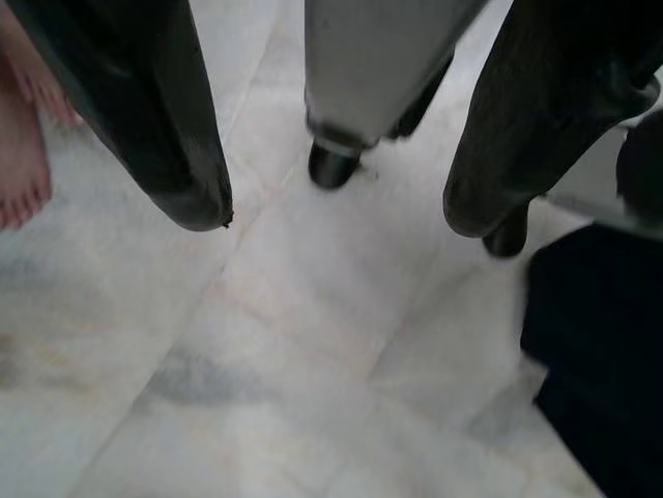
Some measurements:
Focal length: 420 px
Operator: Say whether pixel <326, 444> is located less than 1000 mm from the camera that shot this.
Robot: yes
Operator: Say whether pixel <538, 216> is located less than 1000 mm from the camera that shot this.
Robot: yes
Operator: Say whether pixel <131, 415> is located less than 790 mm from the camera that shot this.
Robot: yes
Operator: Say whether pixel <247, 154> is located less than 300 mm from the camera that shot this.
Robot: no
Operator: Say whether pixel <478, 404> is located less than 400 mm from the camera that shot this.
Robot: no
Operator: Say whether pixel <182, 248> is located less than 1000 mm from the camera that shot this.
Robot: yes
